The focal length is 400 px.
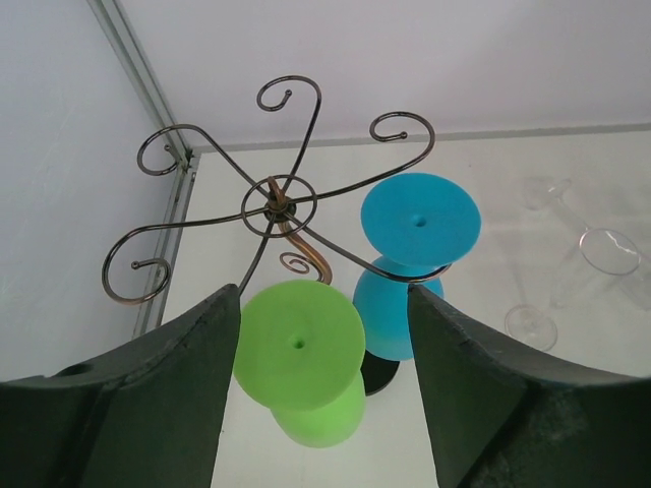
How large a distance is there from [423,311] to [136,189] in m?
0.656

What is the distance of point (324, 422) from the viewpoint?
28.8 cm

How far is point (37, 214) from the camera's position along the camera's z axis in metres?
0.454

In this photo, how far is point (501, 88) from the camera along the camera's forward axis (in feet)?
2.323

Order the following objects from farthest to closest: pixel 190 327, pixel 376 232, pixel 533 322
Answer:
pixel 533 322
pixel 376 232
pixel 190 327

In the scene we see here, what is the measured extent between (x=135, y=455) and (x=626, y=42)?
0.845 metres

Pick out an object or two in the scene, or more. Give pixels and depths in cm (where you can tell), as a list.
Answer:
- green wine glass (299, 346)
- coppery stem (278, 206): 28.4 cm

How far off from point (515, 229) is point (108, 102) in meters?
0.670

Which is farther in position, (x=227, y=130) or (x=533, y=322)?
(x=227, y=130)

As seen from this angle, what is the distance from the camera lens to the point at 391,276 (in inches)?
9.45

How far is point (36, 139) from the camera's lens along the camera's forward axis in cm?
45.6

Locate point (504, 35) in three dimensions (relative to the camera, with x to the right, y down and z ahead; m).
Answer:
(0.280, -0.334, 0.625)

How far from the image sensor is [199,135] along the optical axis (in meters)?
0.808

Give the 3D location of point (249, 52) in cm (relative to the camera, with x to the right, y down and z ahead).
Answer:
(-13.1, -32.0, 65.3)

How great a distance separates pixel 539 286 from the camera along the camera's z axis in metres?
0.587

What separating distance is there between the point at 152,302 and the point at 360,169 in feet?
1.418

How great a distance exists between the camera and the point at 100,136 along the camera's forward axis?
572 mm

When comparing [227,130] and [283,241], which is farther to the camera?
[227,130]
